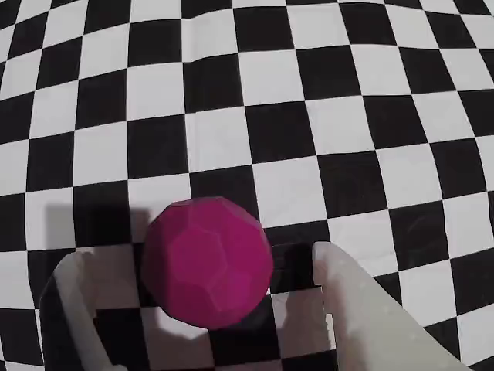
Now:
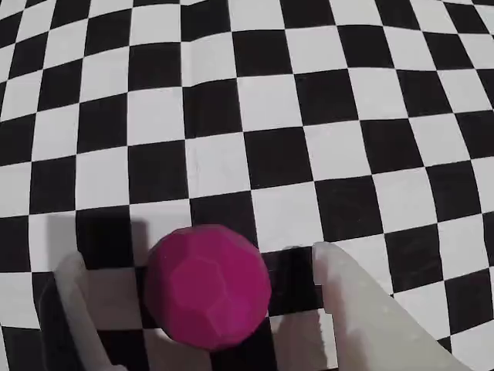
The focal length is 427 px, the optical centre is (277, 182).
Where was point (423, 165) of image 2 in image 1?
[427, 142]
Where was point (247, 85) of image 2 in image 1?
[248, 60]
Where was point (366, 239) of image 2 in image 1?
[370, 214]
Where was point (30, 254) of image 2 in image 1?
[26, 233]
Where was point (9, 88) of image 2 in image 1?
[8, 68]
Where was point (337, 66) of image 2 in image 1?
[339, 42]
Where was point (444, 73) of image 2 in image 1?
[446, 51]
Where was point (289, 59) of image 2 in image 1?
[291, 35]
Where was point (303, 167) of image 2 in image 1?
[306, 142]
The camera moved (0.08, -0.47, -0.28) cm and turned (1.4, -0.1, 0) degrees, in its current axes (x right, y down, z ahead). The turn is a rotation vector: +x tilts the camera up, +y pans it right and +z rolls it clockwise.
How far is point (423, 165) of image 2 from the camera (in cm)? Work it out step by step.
Match in image 1: (427, 142)
Lens distortion: too large to triangulate
Depth by eye: about 13.9 cm
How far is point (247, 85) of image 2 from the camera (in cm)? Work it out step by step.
Match in image 1: (248, 60)
Lens distortion: too large to triangulate
Depth by eye: about 14.3 cm
